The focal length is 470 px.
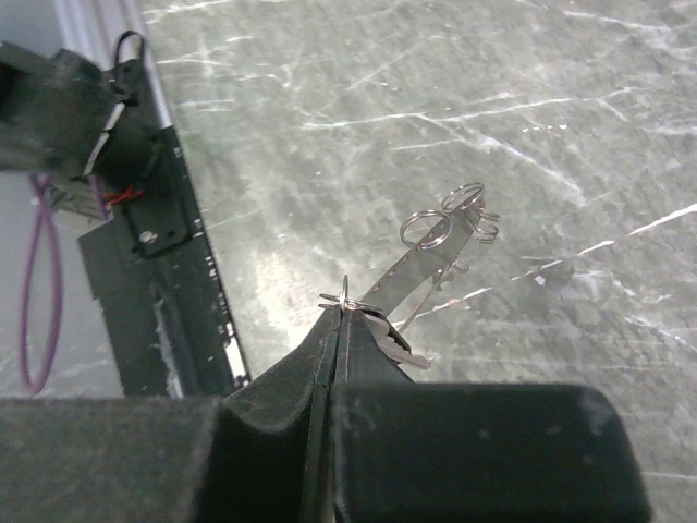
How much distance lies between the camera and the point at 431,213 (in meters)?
0.387

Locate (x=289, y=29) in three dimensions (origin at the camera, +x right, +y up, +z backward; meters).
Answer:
(-0.056, 0.221, -0.450)

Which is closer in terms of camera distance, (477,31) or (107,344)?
(477,31)

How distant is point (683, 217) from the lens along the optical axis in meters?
0.350

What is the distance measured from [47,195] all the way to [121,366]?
193 millimetres

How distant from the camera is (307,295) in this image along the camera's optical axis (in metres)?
0.411

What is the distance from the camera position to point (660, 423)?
1.102 ft

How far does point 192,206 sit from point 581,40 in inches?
14.59

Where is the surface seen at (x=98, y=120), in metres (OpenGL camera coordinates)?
(-0.186, 0.105, -0.355)

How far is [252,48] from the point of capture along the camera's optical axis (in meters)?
0.457

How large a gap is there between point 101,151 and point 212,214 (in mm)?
103

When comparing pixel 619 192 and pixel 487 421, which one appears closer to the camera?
pixel 487 421

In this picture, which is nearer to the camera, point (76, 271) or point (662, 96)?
point (662, 96)

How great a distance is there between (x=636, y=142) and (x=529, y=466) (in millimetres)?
413

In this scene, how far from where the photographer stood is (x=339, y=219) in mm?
414

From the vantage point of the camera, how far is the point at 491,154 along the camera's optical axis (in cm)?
39.0

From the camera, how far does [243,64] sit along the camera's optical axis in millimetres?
457
